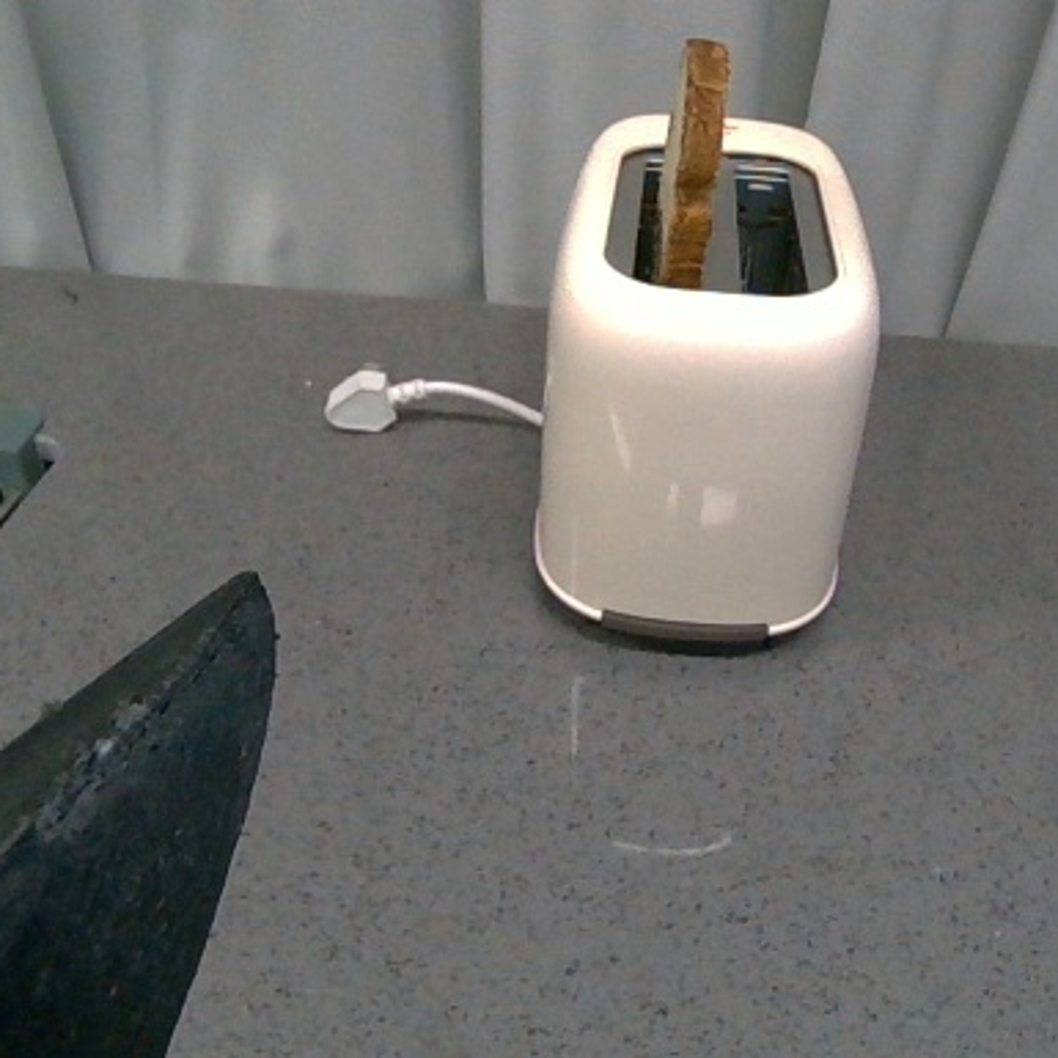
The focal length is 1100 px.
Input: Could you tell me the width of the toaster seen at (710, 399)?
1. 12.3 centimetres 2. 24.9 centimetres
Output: 1
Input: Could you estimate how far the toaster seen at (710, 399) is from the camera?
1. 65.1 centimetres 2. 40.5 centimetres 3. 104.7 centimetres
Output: 2
